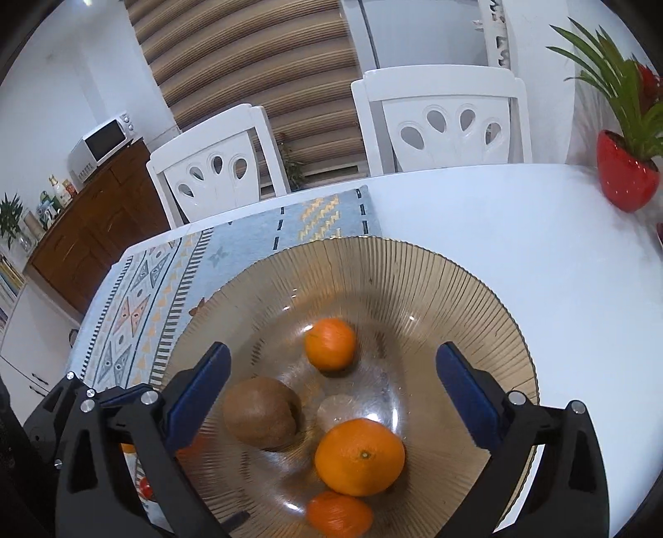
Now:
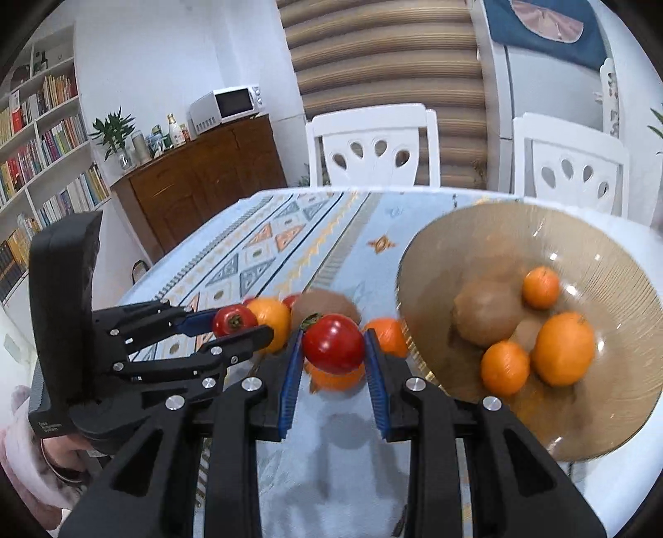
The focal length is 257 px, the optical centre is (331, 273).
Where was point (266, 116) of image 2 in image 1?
[140, 140]
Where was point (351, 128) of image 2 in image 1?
[186, 155]
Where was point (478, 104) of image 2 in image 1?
[347, 62]
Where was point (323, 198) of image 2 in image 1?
[166, 251]
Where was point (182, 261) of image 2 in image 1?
[82, 355]
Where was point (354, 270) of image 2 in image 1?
hidden
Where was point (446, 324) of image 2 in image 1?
hidden
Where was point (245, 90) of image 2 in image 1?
[114, 122]
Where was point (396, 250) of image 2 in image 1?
hidden
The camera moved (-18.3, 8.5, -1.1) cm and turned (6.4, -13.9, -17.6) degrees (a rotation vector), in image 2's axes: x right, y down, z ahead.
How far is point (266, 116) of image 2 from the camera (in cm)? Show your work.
In image 1: (140, 140)
Lens distortion: too large to triangulate
Depth ≈ 157.2 cm
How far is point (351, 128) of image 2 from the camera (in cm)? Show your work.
In image 1: (186, 155)
Lens distortion: too large to triangulate
Depth ≈ 60.4 cm
